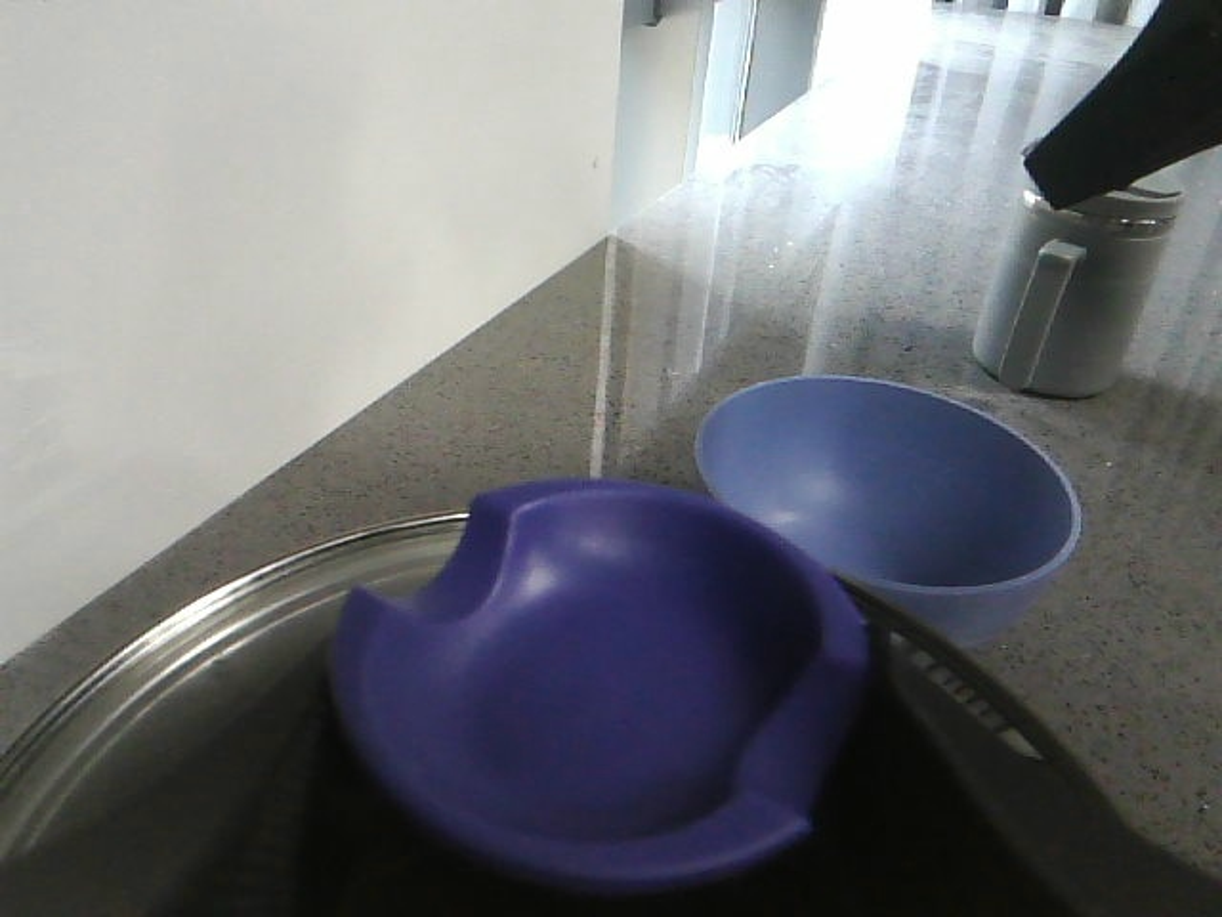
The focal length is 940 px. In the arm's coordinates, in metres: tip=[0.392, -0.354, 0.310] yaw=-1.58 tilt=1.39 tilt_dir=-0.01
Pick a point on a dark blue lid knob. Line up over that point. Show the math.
Dark blue lid knob: at (602, 669)
Spot straight below the gripper: (609, 688)
Offset right in the picture: about -0.001 m
Offset up in the picture: about -0.007 m, after correcting for the viewing angle (in raw pixels, the point is above the landing spot)
Picture right, in the arm's axes = (cos(yaw), sin(yaw)) = (cos(-1.58), sin(-1.58)) = (-0.009, -1.000)
Picture up, in the arm's axes = (-sin(yaw), cos(yaw)) = (1.000, -0.009)
Move = offset right * picture right + offset up * picture up = -0.001 * (-0.009, -1.000) + (-0.007) * (1.000, -0.009) = (-0.007, 0.001) m
New position = tip + move = (0.392, -0.354) + (-0.007, 0.001) = (0.385, -0.353) m
Distance to move = sqrt((-0.007)^2 + 0.001^2) = 0.007 m
Lined up already (within 0.02 m)? 0.007 < 0.02, so yes
